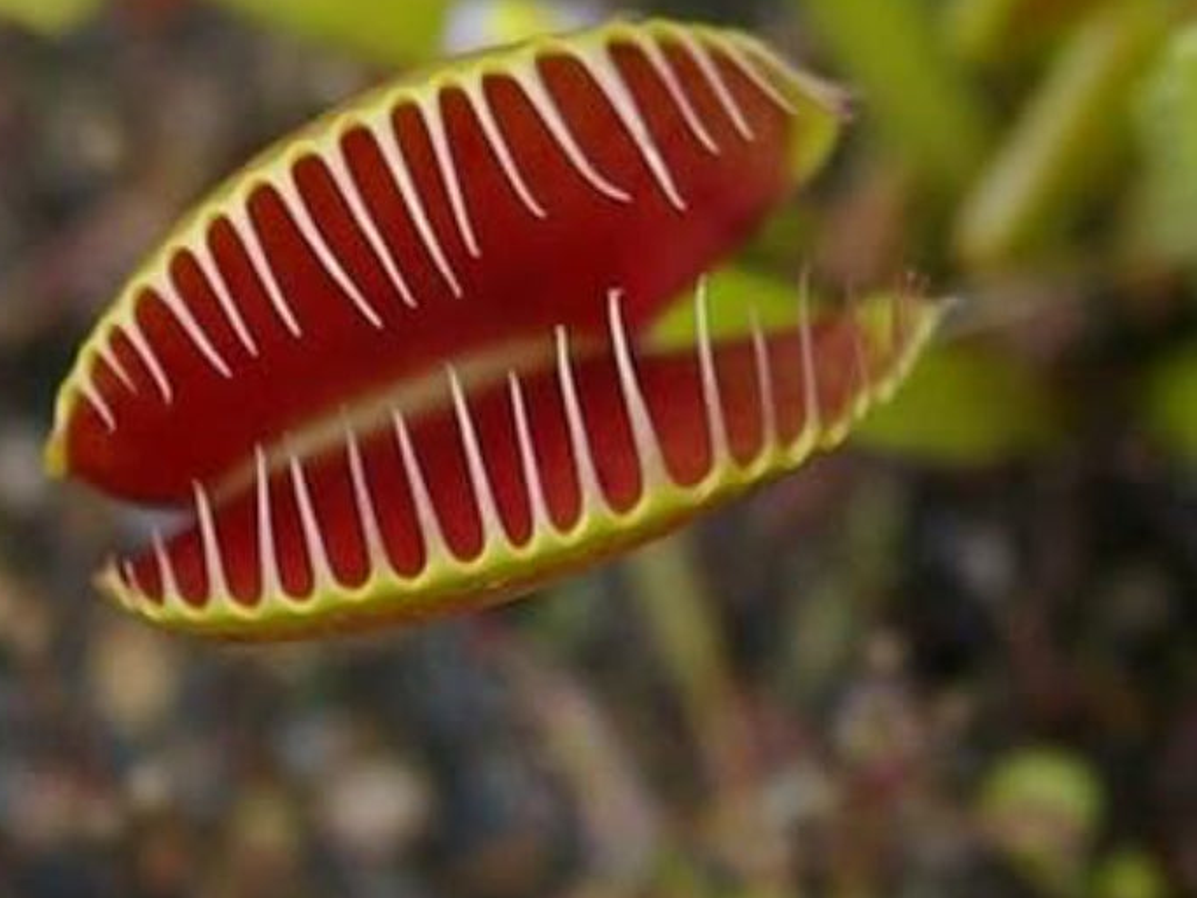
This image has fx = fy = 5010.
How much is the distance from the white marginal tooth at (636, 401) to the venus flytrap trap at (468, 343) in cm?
approximately 0.8 cm
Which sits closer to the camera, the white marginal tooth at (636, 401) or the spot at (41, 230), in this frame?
the white marginal tooth at (636, 401)
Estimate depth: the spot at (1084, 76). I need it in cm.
approximately 19.3 cm
